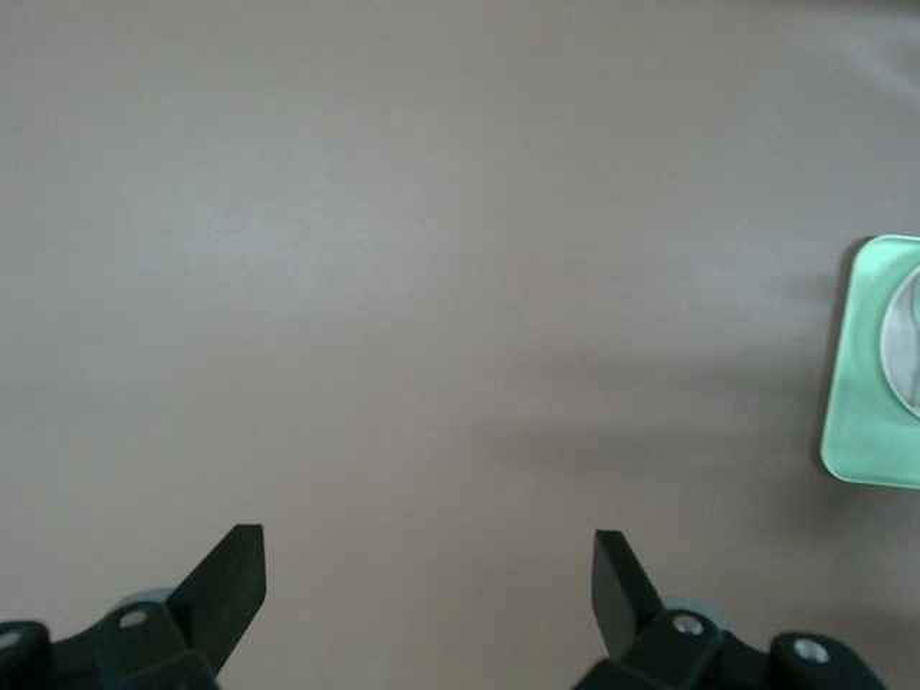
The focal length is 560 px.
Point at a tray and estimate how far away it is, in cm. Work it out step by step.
Pixel: (877, 367)
Edges: (868, 240), (868, 483)
Size in pixels = 483 − 240 = 243 px
Physical size ≈ 26.3 cm
Distance from the camera = focal length × physical size / size in pixels = 560 × 26.3 / 243 = 60.6 cm
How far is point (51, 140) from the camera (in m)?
0.574
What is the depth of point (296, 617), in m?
0.620
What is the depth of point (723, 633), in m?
0.104
